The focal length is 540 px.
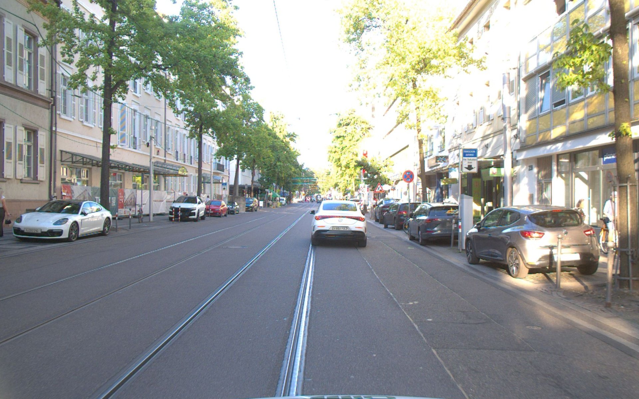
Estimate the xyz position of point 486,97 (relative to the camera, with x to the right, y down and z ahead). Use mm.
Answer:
(8770, -5069, 29072)

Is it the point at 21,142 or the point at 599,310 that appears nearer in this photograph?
the point at 599,310

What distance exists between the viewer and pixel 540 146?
68.4ft

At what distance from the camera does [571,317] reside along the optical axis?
747 centimetres

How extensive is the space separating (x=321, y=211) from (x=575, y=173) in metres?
9.26

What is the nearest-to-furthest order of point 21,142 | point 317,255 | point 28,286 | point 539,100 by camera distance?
1. point 28,286
2. point 317,255
3. point 539,100
4. point 21,142

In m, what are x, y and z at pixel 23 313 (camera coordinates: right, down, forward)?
(-4.11, 1.53, 7.33)

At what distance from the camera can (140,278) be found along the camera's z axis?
34.4 feet

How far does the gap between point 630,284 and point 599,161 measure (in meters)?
9.75

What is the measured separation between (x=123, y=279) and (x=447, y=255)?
901 cm

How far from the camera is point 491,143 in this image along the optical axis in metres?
27.5

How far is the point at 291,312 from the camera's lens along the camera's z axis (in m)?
7.39

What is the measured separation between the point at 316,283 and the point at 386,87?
49.7 feet

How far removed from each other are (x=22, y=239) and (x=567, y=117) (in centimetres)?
1983

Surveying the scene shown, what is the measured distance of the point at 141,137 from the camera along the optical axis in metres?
42.7

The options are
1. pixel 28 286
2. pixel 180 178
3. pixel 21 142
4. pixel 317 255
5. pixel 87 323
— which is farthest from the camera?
pixel 180 178

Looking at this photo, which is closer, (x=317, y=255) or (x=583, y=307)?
(x=583, y=307)

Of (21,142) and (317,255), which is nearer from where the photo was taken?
(317,255)

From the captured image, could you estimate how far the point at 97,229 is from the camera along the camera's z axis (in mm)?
21418

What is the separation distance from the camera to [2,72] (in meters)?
24.1

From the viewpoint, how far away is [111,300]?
826cm

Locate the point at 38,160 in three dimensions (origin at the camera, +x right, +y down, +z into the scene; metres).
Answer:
(-14.30, -1.73, 26.85)

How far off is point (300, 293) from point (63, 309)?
11.5ft
